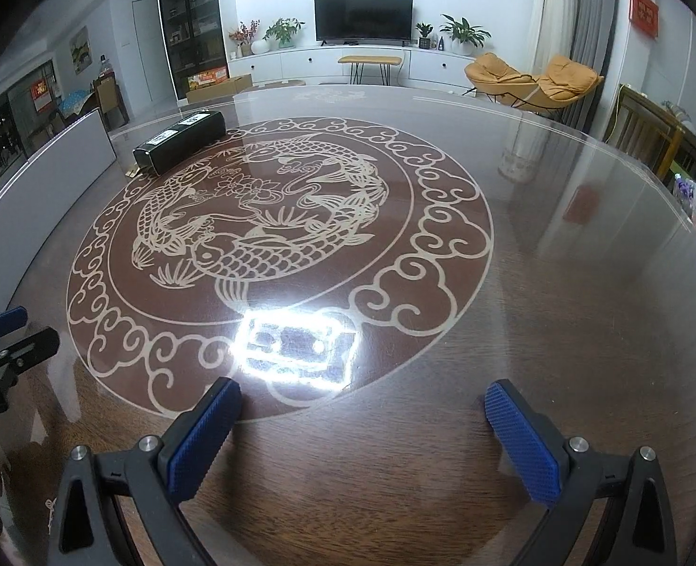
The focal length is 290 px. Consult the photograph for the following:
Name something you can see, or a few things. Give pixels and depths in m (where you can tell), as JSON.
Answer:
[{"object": "pale fish-and-cloud medallion", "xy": [271, 237], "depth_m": 0.176}, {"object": "black television", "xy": [364, 19]}, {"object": "orange lounge chair", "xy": [531, 83], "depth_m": 1.131}, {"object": "glossy dark wooden table", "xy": [545, 351], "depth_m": 0.119}]

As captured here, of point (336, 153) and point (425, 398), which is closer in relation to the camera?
point (425, 398)

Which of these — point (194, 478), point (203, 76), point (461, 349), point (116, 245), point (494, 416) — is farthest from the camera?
point (203, 76)

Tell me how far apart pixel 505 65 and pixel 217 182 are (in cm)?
224.7

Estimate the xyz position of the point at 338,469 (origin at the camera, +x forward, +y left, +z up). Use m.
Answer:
(0.094, 0.004, -0.071)

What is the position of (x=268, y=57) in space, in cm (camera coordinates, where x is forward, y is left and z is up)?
(220.2, 82.2, 227.3)

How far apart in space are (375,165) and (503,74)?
2105 millimetres

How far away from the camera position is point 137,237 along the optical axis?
0.190 metres

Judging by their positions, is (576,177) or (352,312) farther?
(576,177)

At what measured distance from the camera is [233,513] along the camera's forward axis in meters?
0.081

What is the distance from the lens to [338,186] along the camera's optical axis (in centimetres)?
20.8

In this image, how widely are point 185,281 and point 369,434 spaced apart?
134mm

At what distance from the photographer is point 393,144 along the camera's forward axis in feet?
0.836

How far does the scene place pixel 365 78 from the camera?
216.3cm

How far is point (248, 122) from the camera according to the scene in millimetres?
328

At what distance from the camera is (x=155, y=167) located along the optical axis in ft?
0.799

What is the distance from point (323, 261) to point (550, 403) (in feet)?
0.456

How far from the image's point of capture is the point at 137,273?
0.165 meters
